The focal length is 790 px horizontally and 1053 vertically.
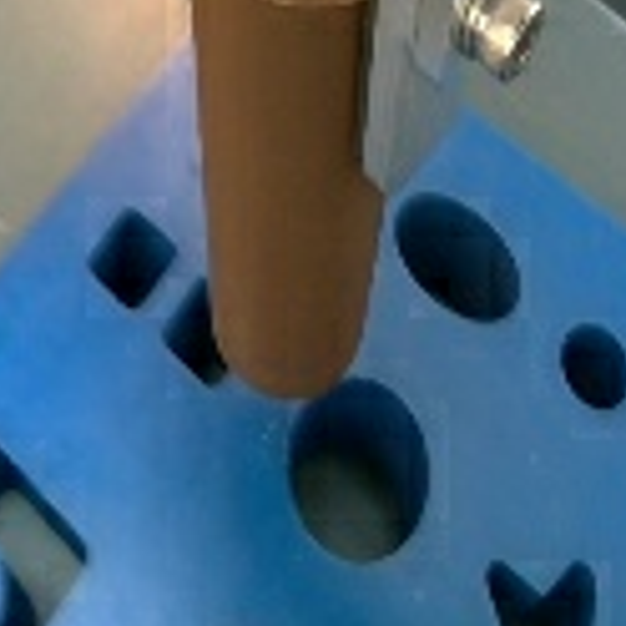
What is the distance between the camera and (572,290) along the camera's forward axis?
0.885 ft

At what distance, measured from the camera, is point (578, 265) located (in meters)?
0.273

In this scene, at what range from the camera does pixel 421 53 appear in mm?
111

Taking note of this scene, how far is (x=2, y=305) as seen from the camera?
0.821ft

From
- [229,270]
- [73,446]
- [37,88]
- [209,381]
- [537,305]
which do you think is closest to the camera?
[229,270]

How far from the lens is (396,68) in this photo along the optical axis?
115mm

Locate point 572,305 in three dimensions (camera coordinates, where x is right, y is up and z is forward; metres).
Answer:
(0.086, 0.002, 0.268)

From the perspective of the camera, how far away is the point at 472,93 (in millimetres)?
358

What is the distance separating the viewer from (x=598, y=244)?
0.906ft

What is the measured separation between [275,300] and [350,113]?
1.70 inches

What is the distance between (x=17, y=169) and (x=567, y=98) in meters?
0.247

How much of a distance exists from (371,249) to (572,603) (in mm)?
127

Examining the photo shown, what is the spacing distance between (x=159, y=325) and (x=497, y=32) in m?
0.168

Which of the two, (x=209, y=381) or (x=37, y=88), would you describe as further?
(x=37, y=88)

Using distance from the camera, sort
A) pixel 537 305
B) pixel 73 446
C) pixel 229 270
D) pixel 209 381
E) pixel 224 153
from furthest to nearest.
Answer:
pixel 209 381 → pixel 537 305 → pixel 73 446 → pixel 229 270 → pixel 224 153

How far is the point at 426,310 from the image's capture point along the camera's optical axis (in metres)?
0.262

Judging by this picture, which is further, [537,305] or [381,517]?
[381,517]

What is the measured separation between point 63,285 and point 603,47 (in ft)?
0.874

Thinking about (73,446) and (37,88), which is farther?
(37,88)

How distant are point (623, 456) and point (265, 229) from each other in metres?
0.152

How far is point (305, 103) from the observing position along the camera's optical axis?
12.7cm

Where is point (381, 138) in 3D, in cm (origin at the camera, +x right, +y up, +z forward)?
(1.1, 2.1, 12.6)

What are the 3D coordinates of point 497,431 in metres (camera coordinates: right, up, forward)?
(0.057, -0.027, 0.250)
